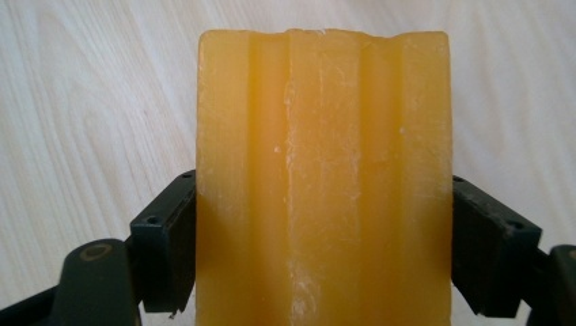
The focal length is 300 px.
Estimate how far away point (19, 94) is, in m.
0.133
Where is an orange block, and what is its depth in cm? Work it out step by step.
Position in the image: (322, 184)
Endpoints: (196, 177), (451, 177)
Size in the image = 451 − 196 = 255 px
True size ≈ 6.7 cm
Depth = focal length × true size / size in the image = 300 × 6.7 / 255 = 7.9 cm
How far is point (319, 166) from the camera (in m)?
0.076
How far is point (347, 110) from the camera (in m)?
0.077
